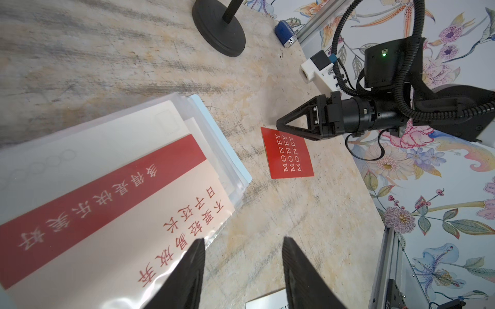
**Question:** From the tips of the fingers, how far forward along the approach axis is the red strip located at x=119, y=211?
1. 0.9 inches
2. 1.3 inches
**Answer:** 2

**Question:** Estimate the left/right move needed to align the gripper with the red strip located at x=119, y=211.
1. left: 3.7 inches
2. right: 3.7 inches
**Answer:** 1

